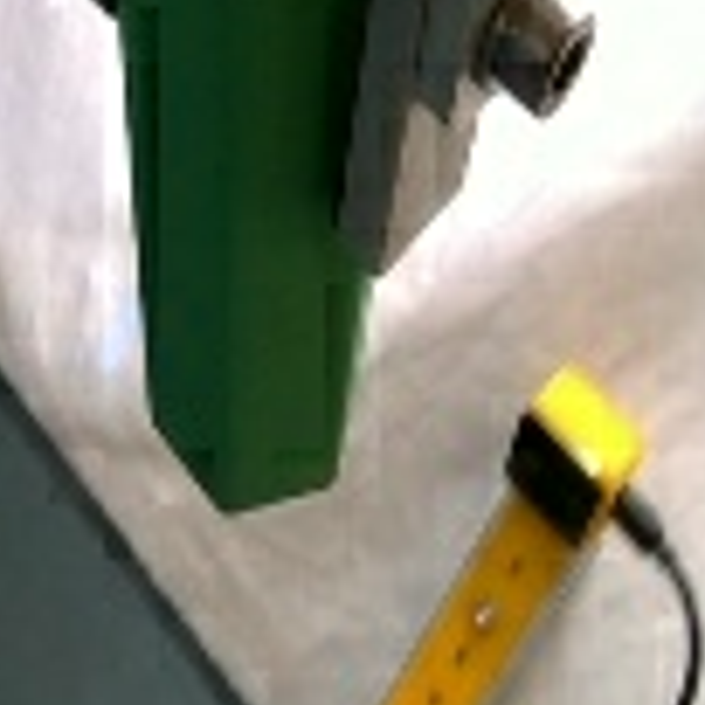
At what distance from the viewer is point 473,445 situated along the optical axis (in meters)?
0.532

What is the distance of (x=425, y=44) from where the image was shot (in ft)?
0.386

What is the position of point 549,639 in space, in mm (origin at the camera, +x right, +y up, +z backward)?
(91, -101, -534)

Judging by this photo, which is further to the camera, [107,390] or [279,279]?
[107,390]

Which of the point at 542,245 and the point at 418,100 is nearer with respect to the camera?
the point at 418,100

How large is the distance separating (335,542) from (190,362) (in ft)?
1.284

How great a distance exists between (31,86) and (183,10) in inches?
21.41

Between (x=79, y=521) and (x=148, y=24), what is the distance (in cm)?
40.0

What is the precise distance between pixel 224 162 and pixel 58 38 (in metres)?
0.537

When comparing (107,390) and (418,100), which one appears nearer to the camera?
(418,100)

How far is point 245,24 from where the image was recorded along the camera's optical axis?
0.402 feet

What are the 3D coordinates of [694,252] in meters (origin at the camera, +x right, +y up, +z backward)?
(0.149, 0.034, -0.503)

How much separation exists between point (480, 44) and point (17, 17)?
589 mm

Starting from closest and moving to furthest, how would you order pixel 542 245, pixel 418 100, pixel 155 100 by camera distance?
pixel 418 100 → pixel 155 100 → pixel 542 245

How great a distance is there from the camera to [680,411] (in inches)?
19.88

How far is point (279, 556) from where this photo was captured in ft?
1.845

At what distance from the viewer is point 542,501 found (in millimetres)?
482

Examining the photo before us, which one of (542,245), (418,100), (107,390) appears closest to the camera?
(418,100)

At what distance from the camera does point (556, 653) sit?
0.533m

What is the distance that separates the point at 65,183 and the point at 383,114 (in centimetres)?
52.2

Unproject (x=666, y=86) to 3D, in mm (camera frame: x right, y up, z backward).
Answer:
(140, 91, -509)

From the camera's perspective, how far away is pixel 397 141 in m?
0.128

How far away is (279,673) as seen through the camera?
566 millimetres
